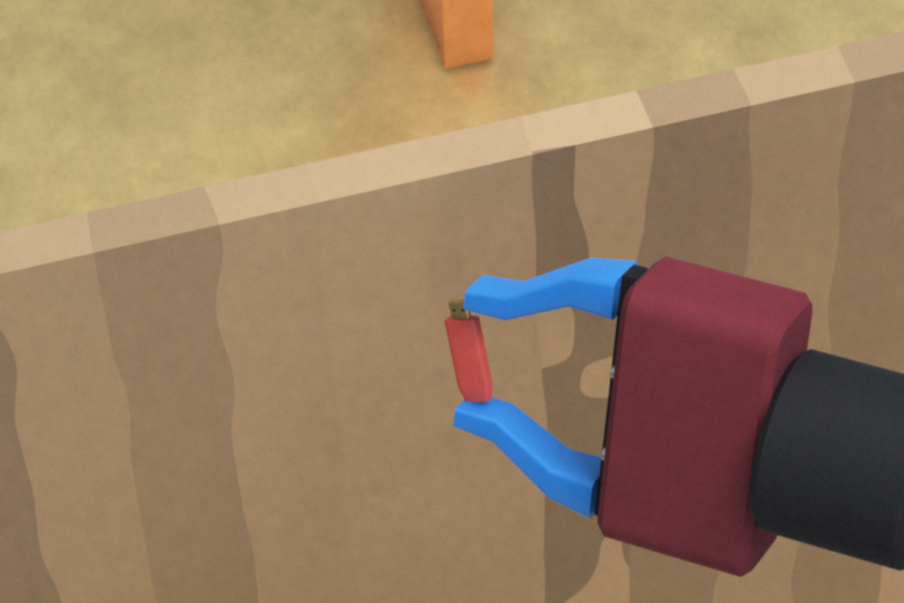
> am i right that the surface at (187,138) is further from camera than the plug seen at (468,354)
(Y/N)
Y
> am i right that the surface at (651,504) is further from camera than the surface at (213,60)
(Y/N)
N
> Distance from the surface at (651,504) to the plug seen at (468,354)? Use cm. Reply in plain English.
9.2cm or so.
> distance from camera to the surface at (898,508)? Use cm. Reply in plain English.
Somewhere near 107.7cm.
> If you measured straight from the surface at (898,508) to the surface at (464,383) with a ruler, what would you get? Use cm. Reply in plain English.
That's roughly 18.2cm.
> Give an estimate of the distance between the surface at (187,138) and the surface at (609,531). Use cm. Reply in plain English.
Approximately 144.4cm.
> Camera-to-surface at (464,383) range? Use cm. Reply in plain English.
Its depth is about 117.2cm.
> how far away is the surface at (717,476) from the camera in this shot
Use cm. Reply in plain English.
It's roughly 111.7cm from the lens.
